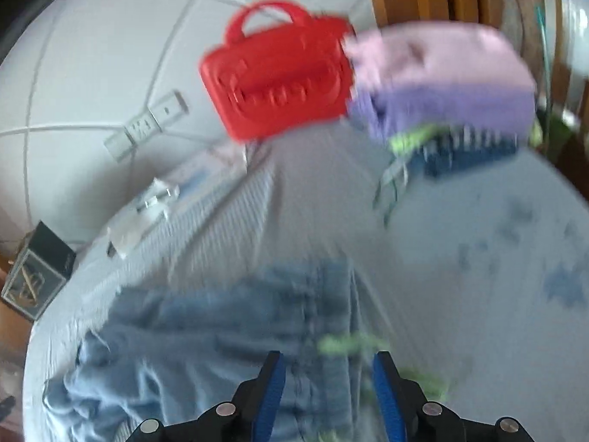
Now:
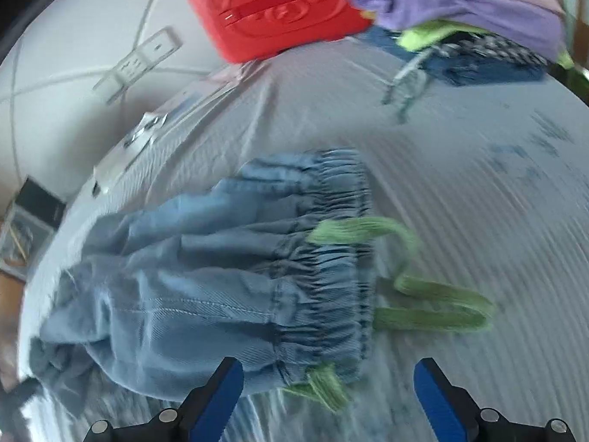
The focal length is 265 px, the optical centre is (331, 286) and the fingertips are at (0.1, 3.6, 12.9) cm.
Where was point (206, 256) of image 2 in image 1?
[240, 352]
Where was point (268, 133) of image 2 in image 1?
[276, 232]
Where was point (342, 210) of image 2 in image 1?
[339, 316]
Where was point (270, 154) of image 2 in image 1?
[281, 260]
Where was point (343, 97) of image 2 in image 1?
[338, 198]
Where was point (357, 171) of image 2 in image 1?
[349, 284]
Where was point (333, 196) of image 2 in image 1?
[331, 304]
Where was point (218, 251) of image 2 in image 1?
[250, 350]
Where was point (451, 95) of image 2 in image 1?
[429, 193]
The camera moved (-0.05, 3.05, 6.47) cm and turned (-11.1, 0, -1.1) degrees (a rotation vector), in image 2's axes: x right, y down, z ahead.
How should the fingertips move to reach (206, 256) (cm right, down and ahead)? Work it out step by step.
Same point in image 1: (240, 352)
Lens distortion: too large to triangulate
Estimated depth ~ 15.6 cm
Right of the camera ~ -8.0 cm
Down from the camera ~ -1.9 cm
Offset = (right, down, depth) - fingertips = (-8.0, -1.9, 15.6) - (0.1, 3.6, 12.9) = (-8.1, -5.5, 2.7) cm
Would the fingertips close on that exact spot? no
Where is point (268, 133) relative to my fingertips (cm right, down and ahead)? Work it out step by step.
Same point in image 1: (276, 232)
Lens distortion: too large to triangulate
Estimated depth ~ 23.8 cm
Right of the camera ~ -6.6 cm
Down from the camera ~ -16.0 cm
Offset = (right, down, depth) - fingertips = (-6.6, -16.0, 23.8) - (0.1, 3.6, 12.9) = (-6.7, -19.6, 10.9) cm
Would the fingertips close on that exact spot? no
